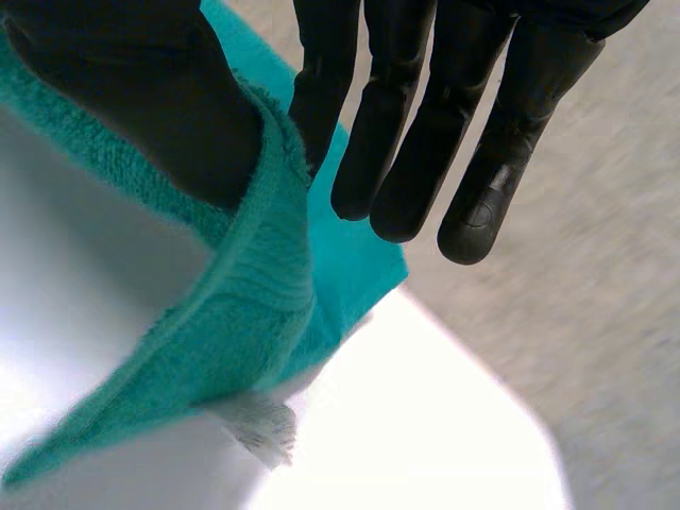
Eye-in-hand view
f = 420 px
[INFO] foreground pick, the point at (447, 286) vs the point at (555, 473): the point at (555, 473)
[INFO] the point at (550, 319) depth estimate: 0.63 metres
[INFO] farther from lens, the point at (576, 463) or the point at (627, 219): the point at (576, 463)
